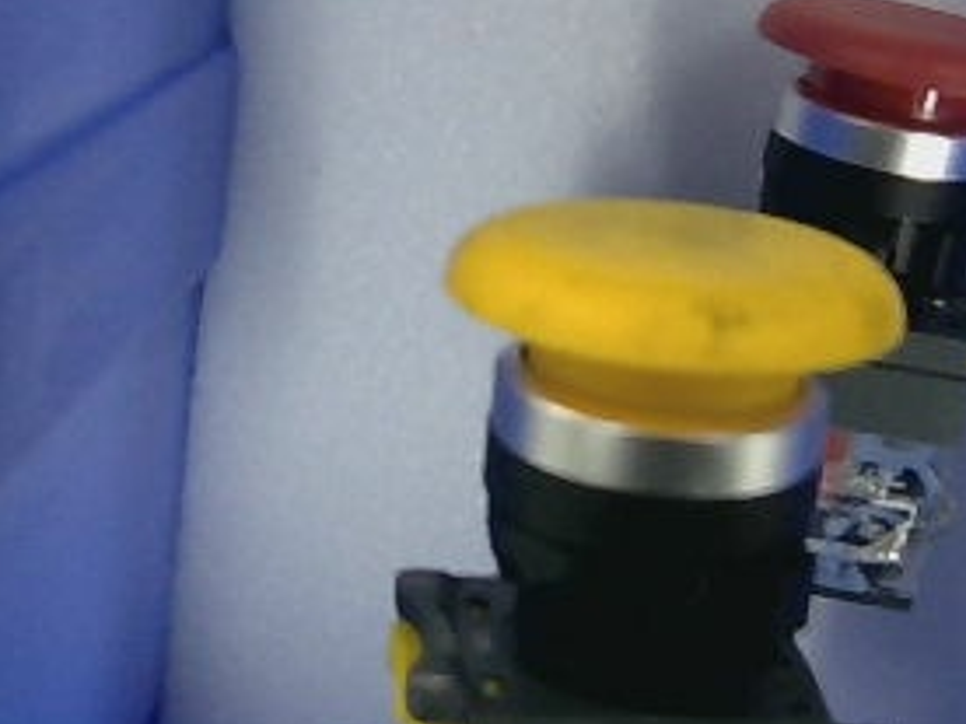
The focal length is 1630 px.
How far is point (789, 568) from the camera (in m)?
0.150
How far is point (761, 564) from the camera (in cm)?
14.7
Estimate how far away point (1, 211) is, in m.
0.153
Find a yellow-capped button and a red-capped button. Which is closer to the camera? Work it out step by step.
Yellow-capped button: at (666, 313), depth ~ 14.1 cm
Red-capped button: at (897, 64), depth ~ 19.5 cm
Compare the depths: 14.1 < 19.5
Closer: yellow-capped button
